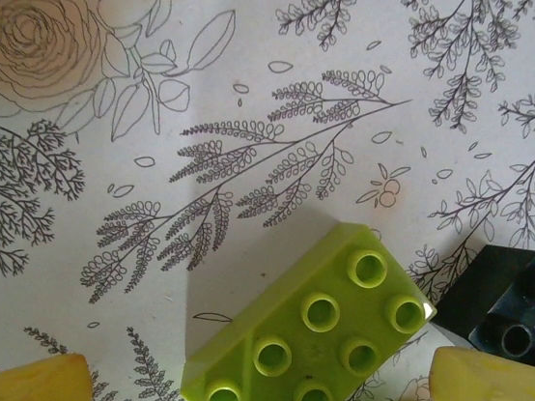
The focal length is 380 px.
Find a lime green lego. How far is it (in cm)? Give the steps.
Location: (312, 348)
Edges: (260, 295), (351, 394)
Apparent size = √((351 - 260)² + (394 - 295)²) = 134 px
Physical size ≈ 3.5 cm
Depth = focal length × physical size / apparent size = 380 × 3.5 / 134 = 9.9 cm
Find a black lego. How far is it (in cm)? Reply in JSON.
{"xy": [509, 309], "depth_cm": 10.1}
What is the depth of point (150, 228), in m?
0.108
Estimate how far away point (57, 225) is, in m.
0.105
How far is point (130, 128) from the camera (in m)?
0.106
